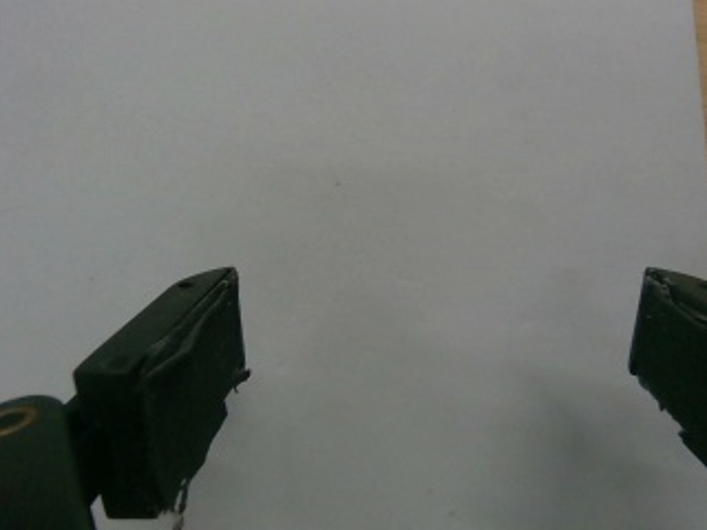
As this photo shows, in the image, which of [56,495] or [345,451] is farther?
[345,451]

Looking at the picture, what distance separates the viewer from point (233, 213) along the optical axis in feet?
0.49

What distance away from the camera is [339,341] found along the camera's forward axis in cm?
12.8

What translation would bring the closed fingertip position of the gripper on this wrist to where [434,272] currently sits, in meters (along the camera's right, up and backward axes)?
(0.005, 0.004, -0.026)

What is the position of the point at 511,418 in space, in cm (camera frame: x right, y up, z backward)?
(3.9, -3.8, -11.6)

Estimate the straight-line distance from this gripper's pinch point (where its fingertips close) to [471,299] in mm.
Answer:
26

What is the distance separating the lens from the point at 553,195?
151mm

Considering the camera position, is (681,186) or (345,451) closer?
(345,451)

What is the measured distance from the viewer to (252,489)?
110 millimetres

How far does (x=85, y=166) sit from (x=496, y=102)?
14.2 cm

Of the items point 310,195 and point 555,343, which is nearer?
point 555,343

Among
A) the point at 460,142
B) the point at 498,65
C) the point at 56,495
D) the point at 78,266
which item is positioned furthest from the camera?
the point at 498,65

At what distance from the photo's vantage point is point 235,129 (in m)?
0.17

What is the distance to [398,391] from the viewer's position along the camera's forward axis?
12.0cm

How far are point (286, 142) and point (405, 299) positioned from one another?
0.232 feet

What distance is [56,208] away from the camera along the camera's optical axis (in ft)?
0.51

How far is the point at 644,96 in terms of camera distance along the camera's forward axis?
0.17 meters

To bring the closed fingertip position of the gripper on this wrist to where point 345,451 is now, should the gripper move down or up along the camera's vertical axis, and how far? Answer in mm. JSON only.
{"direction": "down", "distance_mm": 37}

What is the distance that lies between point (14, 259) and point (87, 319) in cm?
3.2

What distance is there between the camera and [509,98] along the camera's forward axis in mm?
175

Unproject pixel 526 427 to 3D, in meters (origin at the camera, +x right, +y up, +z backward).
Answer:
(0.043, -0.040, -0.114)

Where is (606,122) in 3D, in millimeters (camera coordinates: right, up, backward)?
(92, 52, -167)

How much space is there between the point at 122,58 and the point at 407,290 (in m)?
0.14

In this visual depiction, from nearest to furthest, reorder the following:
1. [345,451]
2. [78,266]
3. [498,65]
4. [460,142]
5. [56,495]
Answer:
[56,495] < [345,451] < [78,266] < [460,142] < [498,65]

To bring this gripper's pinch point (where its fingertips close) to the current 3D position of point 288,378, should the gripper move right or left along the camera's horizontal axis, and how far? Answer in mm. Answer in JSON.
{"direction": "left", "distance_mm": 35}

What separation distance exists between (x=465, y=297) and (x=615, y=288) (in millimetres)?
44

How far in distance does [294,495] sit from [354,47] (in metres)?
0.16
